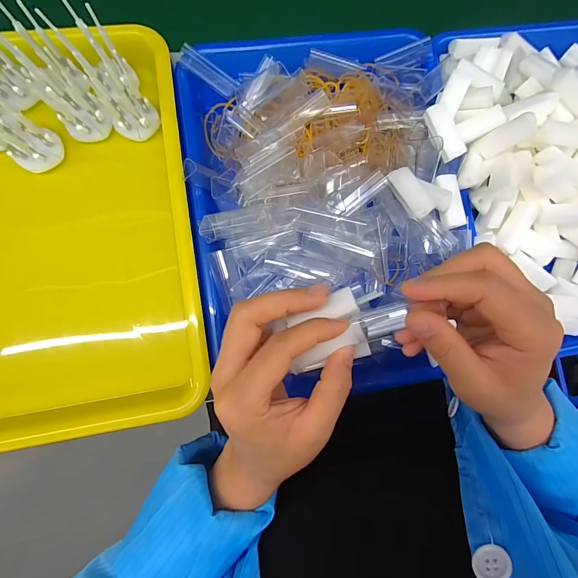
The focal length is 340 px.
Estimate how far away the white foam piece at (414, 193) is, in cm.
27.5
